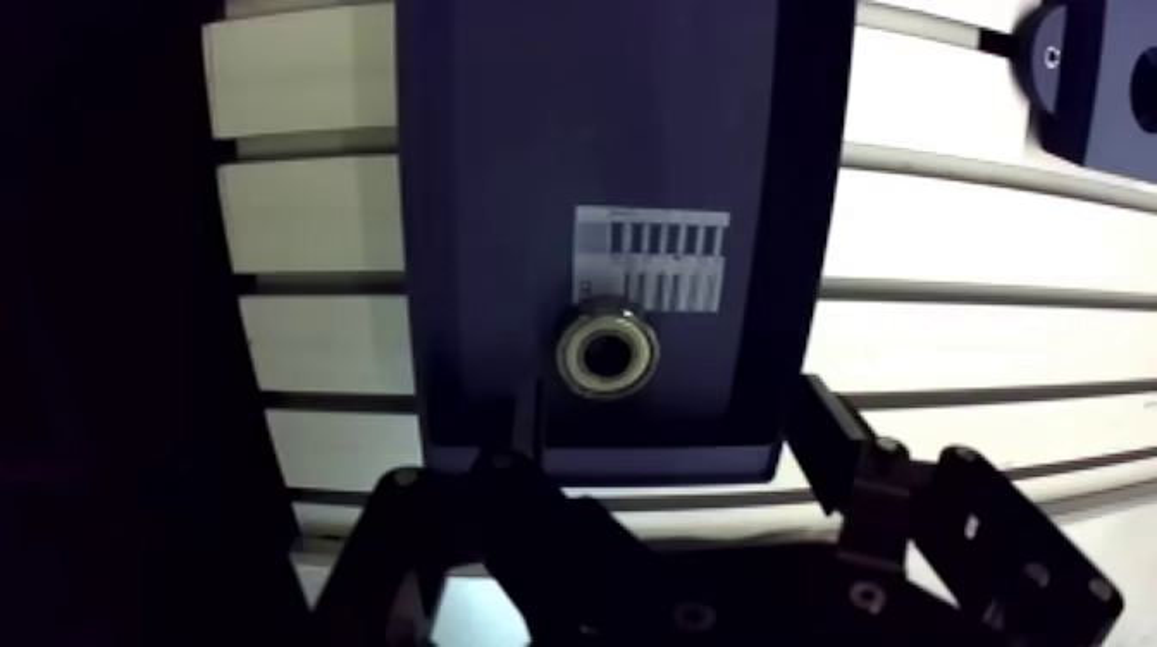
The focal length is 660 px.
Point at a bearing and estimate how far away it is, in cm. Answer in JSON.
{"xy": [606, 350], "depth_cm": 22.3}
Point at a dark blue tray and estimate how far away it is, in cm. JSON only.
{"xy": [517, 171], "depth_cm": 20.0}
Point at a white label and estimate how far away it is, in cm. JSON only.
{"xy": [649, 258], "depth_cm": 21.3}
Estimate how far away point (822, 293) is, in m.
0.233
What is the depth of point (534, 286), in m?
0.217
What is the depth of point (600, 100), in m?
0.190
